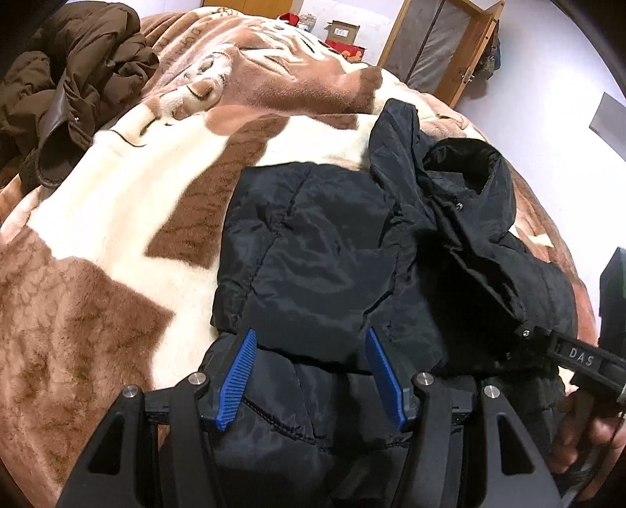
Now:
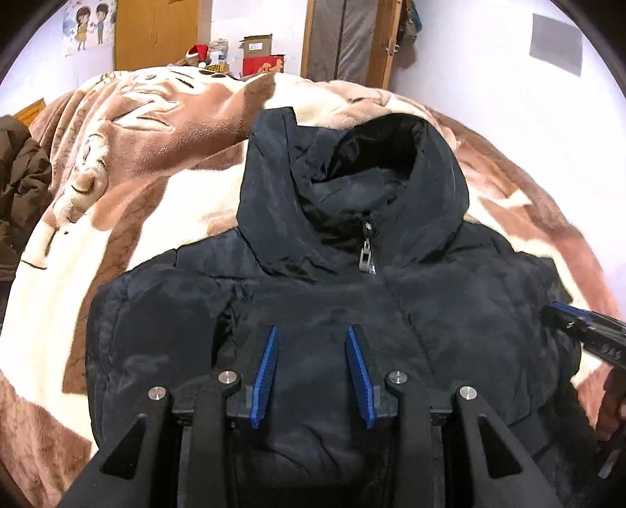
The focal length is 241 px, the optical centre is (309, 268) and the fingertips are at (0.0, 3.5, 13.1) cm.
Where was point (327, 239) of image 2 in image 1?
[431, 203]
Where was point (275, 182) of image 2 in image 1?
[404, 152]
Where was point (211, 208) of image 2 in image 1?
[334, 152]
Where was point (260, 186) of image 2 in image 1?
[393, 150]
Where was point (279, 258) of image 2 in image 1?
[406, 201]
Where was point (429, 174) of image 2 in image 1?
[495, 189]
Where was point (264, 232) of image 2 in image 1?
[397, 181]
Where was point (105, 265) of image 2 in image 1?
[224, 160]
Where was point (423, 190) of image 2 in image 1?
[488, 198]
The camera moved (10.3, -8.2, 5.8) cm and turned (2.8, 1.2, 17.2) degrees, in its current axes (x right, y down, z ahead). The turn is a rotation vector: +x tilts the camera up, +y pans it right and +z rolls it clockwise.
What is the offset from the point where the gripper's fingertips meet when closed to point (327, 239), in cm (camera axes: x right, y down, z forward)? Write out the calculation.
Same point in image 1: (431, 203)
Lens distortion: too large to triangulate
Estimated depth ≈ 21.7 cm
Right of the camera = (x - centre x) × depth / focal length = (327 - 309) × 21.7 / 241 = 1.6 cm
Down from the camera = (y - centre y) × depth / focal length = (239 - 268) × 21.7 / 241 = -2.6 cm
Offset = (right, down, depth) - fingertips = (1.6, -2.6, 21.7) - (0.0, 3.5, 13.1) = (1.6, -6.1, 8.6) cm
Between the fingers? no
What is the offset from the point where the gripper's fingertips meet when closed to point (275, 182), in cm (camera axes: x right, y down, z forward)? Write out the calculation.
Same point in image 1: (404, 152)
Lens distortion: too large to triangulate
Estimated depth ≈ 22.3 cm
Right of the camera ≈ -3.3 cm
Down from the camera ≈ -8.4 cm
Offset = (right, down, depth) - fingertips = (-3.3, -8.4, 22.3) - (0.0, 3.5, 13.1) = (-3.3, -11.9, 9.2) cm
Between the fingers? no
